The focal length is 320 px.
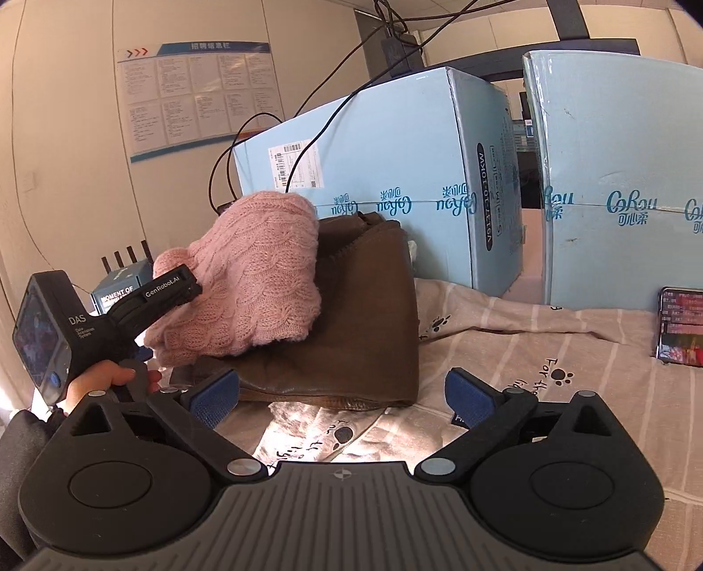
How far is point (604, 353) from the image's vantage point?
0.700ft

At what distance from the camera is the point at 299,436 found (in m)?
0.224

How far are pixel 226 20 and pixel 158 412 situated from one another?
2.624 metres

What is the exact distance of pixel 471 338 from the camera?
0.267 m

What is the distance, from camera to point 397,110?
0.315 metres

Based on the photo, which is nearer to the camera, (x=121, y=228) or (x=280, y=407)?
(x=280, y=407)

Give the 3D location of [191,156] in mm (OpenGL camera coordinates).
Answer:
(-963, 792, -1729)

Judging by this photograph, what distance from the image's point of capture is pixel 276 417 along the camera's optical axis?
0.245 meters

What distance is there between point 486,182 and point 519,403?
300 mm

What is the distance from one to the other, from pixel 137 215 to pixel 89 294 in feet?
1.693

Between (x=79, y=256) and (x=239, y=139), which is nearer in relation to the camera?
(x=79, y=256)

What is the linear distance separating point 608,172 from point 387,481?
0.953 feet

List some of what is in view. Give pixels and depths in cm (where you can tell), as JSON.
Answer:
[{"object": "striped bedsheet", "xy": [528, 352], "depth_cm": 24.6}, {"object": "folded brown garment", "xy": [364, 317], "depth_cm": 26.4}, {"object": "phone", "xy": [680, 325]}]

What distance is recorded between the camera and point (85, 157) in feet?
4.058

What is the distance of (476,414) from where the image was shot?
3.98 inches

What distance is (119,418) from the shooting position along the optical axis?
6.2cm

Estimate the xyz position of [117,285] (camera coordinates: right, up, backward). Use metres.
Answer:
(-0.442, 0.002, -0.510)

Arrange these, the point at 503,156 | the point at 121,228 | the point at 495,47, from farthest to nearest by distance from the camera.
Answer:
the point at 495,47 > the point at 121,228 > the point at 503,156
